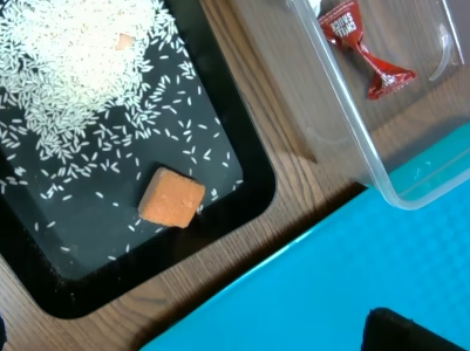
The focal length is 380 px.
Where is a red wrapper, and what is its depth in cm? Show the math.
Pixel: (340, 22)
Edge pixels: (337, 7), (395, 90)
Apparent size = √((395 − 337)² + (90 − 7)²) = 101 px
Real size ≈ 8.0 cm
Distance from the camera = focal length × real size ÷ apparent size = 380 × 8.0 ÷ 101 = 30.1 cm
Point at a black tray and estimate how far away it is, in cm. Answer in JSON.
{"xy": [77, 268], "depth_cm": 29.3}
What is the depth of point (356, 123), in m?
0.210
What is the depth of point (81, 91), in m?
0.265
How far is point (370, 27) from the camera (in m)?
0.304
